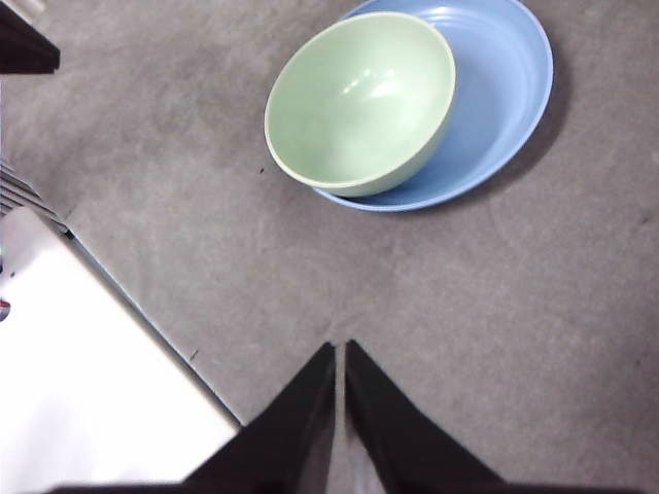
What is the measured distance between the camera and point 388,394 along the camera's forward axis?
92mm

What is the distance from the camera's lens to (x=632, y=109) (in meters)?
0.303

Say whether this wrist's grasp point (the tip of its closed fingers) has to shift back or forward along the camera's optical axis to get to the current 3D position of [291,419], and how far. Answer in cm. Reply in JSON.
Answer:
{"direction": "back", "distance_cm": 4.0}

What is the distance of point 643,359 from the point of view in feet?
0.822

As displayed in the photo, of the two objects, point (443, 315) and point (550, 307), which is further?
point (443, 315)

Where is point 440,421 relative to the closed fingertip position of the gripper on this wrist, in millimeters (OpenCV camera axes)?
(59, 74, 152)

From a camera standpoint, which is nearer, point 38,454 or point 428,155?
point 428,155

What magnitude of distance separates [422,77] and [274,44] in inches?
7.31

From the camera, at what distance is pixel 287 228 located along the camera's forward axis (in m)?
0.366

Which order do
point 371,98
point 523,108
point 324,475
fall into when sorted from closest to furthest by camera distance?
point 324,475 < point 523,108 < point 371,98

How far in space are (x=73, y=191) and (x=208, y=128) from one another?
0.161 meters

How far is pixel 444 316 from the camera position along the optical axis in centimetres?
29.6

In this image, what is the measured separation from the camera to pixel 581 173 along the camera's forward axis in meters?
0.300

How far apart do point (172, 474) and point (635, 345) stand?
11.81 inches

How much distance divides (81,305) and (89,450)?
123 millimetres

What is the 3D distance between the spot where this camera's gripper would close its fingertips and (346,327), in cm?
19.6

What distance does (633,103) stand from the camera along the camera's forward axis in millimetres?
305

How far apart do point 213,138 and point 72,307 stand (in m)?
0.195

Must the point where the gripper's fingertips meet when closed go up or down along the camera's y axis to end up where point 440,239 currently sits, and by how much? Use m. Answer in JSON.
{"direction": "up", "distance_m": 0.034}

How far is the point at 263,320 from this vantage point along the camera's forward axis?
13.48 inches

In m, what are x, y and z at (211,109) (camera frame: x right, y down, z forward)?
(-0.122, -0.131, 0.449)

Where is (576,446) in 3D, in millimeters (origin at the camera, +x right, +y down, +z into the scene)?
(126, 107, 247)

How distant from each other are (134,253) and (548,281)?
335 millimetres

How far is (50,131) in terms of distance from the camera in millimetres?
531

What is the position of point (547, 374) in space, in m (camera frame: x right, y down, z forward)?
(0.119, 0.073, 0.264)

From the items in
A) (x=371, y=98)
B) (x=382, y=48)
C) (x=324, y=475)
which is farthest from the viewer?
(x=371, y=98)

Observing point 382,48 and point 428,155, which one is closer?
point 428,155
